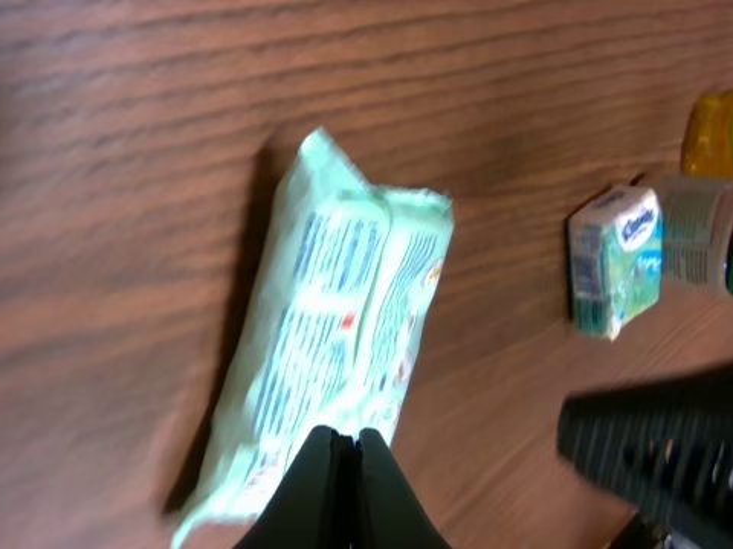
* **3D dist point (x=570, y=130) to point (x=147, y=308):** 218 mm
* **more remote of point (x=417, y=28) and point (x=147, y=308):** point (x=417, y=28)
* **distance from camera to point (x=110, y=453):** 139 mm
